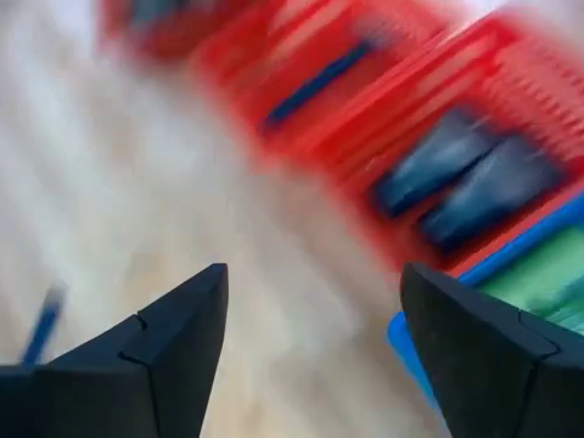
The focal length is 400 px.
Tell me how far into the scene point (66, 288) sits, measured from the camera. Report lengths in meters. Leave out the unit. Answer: 0.321
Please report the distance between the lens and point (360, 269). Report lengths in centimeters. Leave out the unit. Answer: 27.2
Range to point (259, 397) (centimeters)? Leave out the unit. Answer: 26.4
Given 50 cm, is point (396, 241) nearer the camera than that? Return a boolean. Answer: true
